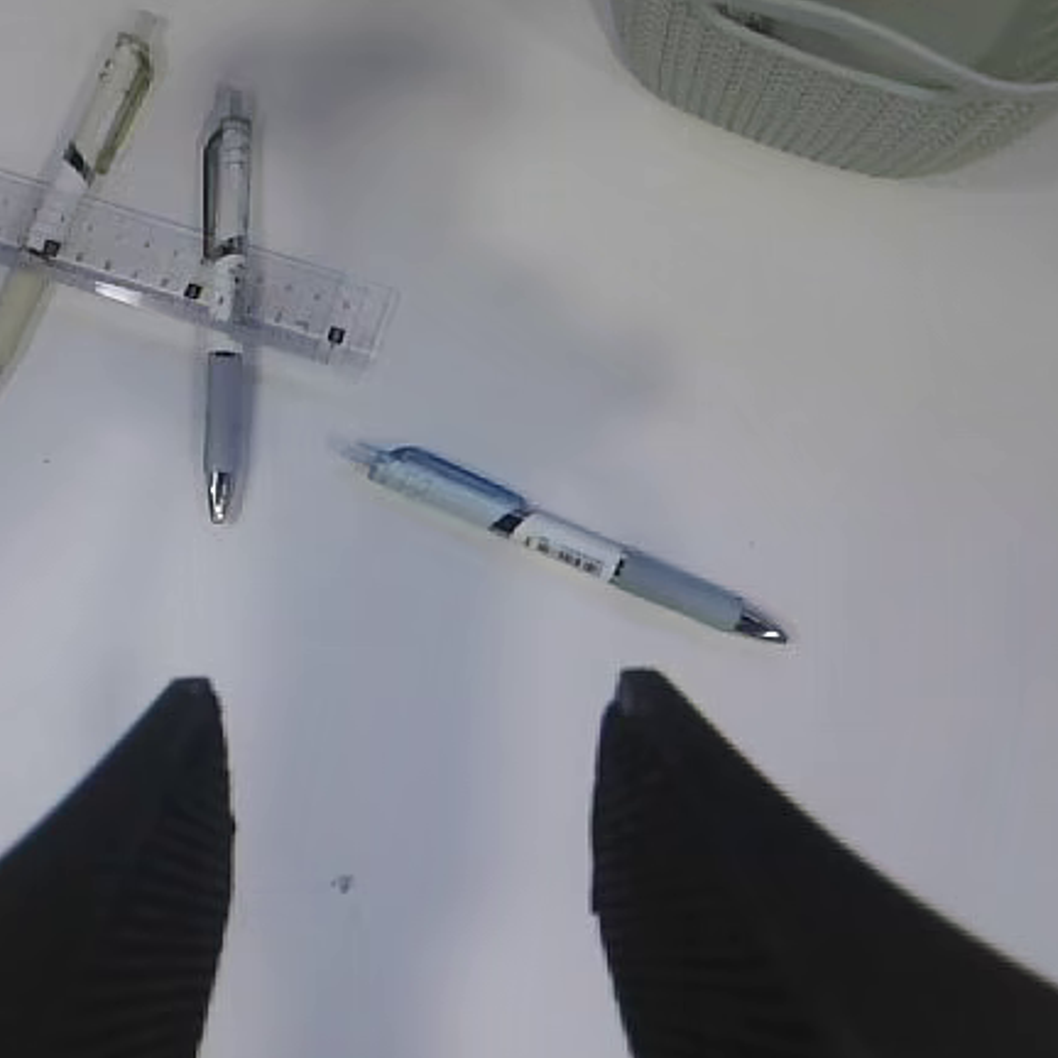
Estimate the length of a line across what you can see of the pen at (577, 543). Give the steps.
Actual size ≈ 14.7 cm
Endpoints: (353, 446), (784, 633)
Size in pixels = √((784 − 353)² + (633 − 446)²) = 470 px
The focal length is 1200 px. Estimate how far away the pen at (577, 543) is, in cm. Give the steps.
Distance = focal length × actual size / size in pixels = 1200 × 14.7 / 470 = 37.5 cm
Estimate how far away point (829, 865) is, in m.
0.083
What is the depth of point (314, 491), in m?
0.389
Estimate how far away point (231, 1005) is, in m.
0.359
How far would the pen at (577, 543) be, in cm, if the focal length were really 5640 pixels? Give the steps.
Distance = focal length × actual size / size in pixels = 5640 × 14.7 / 470 = 176.4 cm
